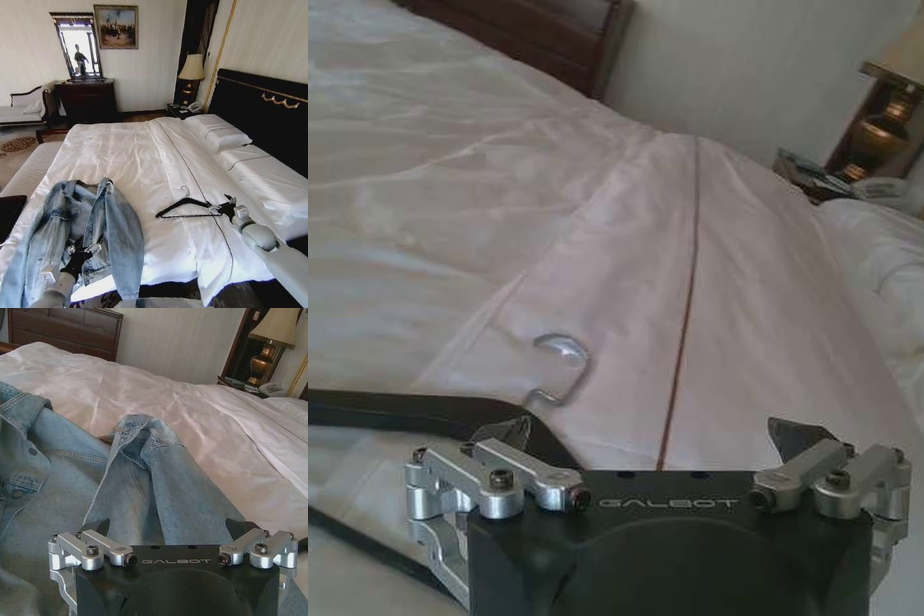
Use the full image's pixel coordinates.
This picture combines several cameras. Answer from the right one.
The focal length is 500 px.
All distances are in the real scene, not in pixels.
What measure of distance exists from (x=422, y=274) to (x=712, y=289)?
1.042 ft

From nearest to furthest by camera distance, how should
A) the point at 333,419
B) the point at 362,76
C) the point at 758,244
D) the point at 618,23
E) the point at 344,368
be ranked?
the point at 333,419, the point at 344,368, the point at 758,244, the point at 362,76, the point at 618,23

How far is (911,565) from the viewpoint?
34.9cm

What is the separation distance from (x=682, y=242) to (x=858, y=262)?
0.833 metres

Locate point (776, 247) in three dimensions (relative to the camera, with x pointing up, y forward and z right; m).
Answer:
(0.096, 0.779, 0.251)

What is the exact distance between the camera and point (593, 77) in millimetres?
2965

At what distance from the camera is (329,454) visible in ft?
1.077

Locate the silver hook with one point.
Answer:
(567, 351)

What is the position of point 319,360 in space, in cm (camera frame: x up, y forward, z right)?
(-4.0, 38.8, -22.8)

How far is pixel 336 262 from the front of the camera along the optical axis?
48.5cm

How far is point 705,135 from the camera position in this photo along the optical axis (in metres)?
3.473

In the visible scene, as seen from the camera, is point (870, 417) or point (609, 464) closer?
point (609, 464)

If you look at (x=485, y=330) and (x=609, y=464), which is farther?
(x=485, y=330)

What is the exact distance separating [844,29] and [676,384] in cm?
348.8

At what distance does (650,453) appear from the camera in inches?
14.36

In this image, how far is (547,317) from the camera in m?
0.478

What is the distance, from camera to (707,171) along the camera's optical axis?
1081 millimetres

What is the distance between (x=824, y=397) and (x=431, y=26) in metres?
1.513
